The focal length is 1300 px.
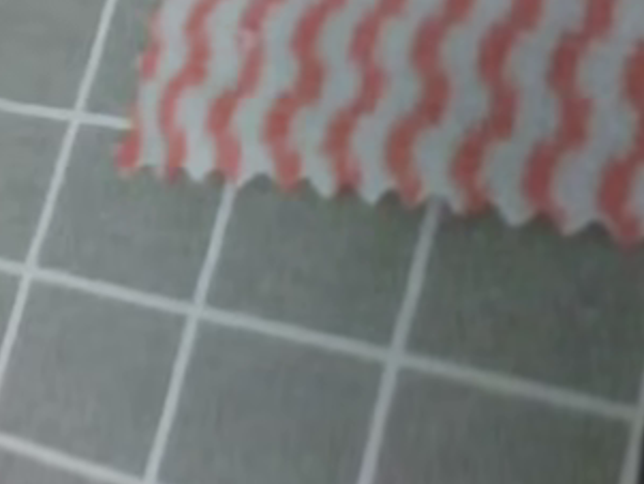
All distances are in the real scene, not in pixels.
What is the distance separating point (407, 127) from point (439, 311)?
0.125ft

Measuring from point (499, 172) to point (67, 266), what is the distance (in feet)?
0.335

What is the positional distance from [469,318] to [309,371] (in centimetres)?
3.4

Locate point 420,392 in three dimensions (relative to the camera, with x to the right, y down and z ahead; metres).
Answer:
(0.019, 0.029, 0.250)

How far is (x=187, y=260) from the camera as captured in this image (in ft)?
0.918

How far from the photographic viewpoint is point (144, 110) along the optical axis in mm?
293

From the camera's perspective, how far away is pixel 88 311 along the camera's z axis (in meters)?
0.287

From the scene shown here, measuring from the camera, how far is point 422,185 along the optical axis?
10.13 inches

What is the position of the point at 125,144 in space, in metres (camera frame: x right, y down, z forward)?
(-0.045, -0.022, 0.294)

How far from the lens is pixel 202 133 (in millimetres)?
283

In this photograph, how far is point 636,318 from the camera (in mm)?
237

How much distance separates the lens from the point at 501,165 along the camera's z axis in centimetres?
25.3

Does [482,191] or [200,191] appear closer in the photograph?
[482,191]

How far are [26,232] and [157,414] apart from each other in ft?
0.193

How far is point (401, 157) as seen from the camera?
0.261m

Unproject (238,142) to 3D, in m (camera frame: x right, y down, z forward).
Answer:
(-0.018, -0.021, 0.278)

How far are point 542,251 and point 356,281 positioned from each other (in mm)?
37

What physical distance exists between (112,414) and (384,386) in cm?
6.3

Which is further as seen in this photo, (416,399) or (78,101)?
(78,101)

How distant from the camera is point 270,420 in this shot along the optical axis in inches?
10.28
